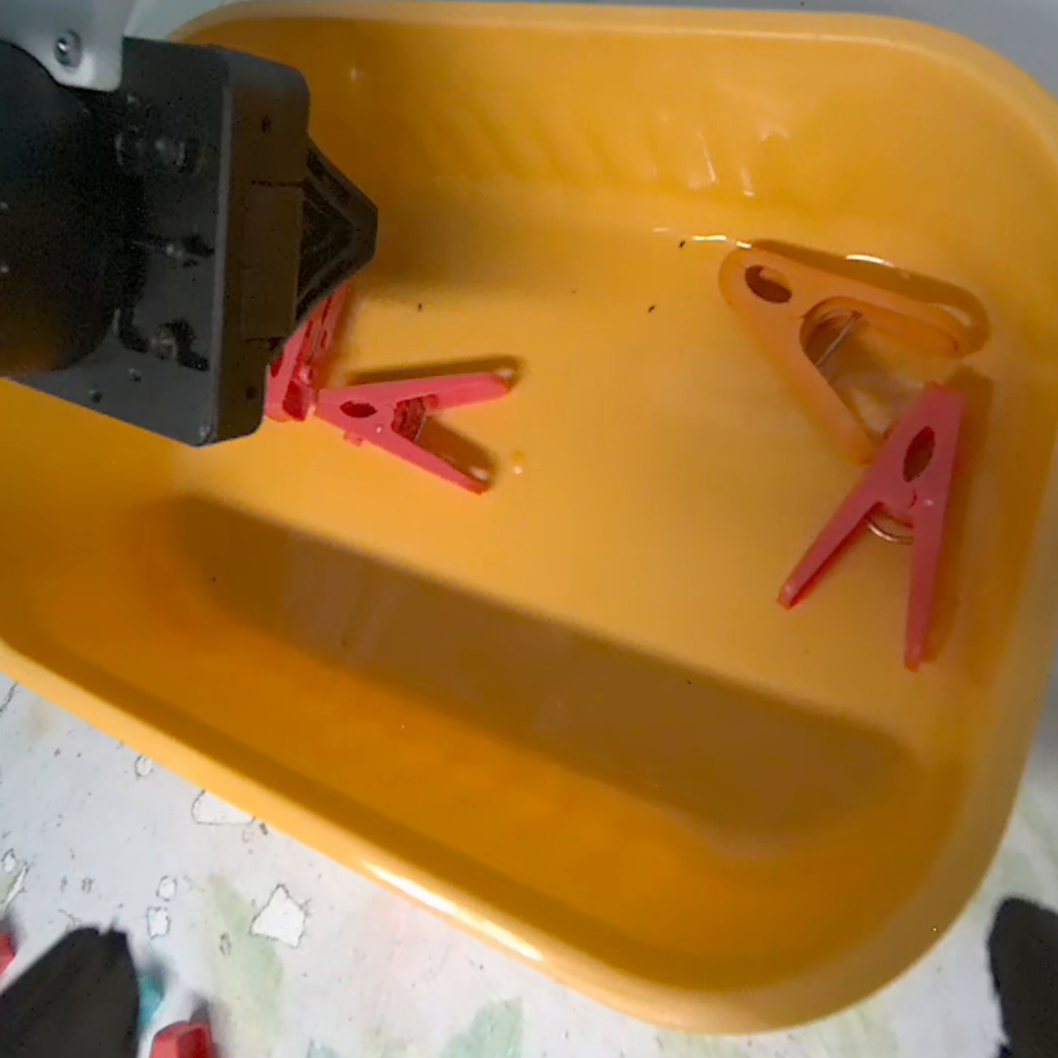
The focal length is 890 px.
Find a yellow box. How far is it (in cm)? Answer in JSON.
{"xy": [629, 748], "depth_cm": 21.3}
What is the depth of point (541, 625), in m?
0.228
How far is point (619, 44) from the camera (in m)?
0.189
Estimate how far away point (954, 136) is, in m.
0.171
